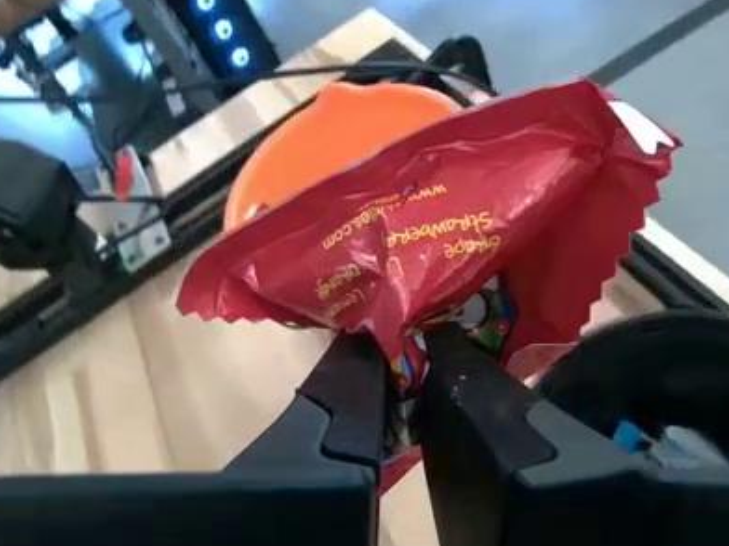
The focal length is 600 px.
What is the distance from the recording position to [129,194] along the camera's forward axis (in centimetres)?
62.4

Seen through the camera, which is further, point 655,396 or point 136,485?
point 655,396

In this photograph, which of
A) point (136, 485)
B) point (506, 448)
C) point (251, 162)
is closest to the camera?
point (136, 485)

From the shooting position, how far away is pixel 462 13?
6.777 ft

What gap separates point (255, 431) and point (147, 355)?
0.472 feet

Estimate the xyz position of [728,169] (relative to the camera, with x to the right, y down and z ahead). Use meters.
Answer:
(0.820, -0.233, 1.359)

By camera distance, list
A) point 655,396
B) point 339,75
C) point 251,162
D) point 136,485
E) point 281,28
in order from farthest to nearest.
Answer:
point 281,28 > point 339,75 > point 251,162 > point 655,396 > point 136,485

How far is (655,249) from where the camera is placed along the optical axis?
0.399 meters

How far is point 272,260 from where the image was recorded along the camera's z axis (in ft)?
0.327

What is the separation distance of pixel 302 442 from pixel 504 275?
57mm

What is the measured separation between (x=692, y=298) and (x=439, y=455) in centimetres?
34.6

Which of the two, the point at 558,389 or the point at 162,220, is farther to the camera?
the point at 162,220

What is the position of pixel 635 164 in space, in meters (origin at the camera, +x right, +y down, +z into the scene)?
(0.042, -0.017, 0.094)

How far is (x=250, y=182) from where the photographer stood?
40.6 centimetres

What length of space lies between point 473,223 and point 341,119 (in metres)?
0.342

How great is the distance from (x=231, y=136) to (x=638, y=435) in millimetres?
518

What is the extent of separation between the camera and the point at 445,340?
0.096 meters

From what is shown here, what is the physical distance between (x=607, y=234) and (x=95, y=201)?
23.02 inches

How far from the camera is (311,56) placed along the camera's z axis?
2.322 ft

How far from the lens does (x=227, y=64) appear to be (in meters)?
2.095

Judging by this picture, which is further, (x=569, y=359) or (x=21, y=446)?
(x=21, y=446)

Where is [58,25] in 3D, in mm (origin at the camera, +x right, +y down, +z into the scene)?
(-1375, -1116, 2652)

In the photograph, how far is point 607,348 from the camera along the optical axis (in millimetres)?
282
